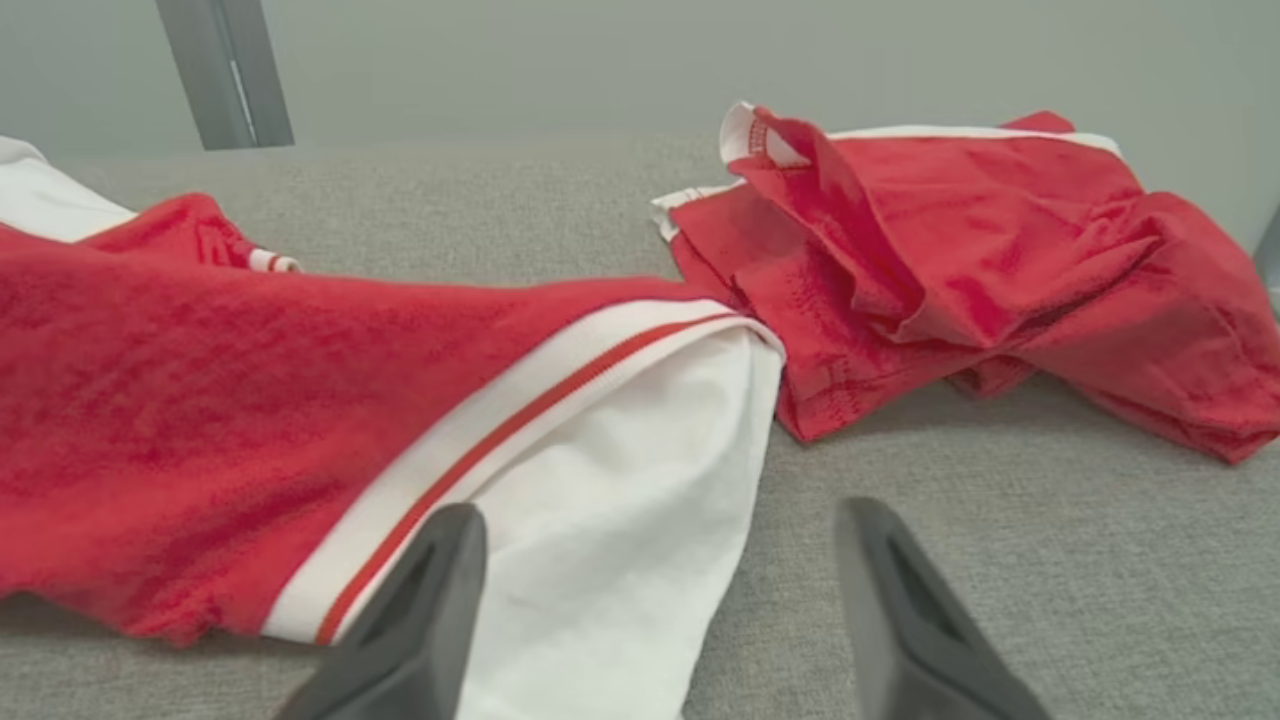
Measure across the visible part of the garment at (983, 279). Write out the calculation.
Actual size ≈ 17.9 cm
Edge pixels: (678, 264), (1264, 294)
Size in the image = √((1264 - 678)² + (294 - 264)²) = 587 px
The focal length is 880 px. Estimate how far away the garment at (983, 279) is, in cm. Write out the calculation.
Distance from the camera = focal length × actual size / size in the image = 880 × 17.9 / 587 = 26.8 cm
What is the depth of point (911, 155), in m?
0.292
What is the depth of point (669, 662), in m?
0.190
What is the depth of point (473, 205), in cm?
35.0
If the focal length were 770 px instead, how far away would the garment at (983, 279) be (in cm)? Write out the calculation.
Distance from the camera = focal length × actual size / size in the image = 770 × 17.9 / 587 = 23.5 cm
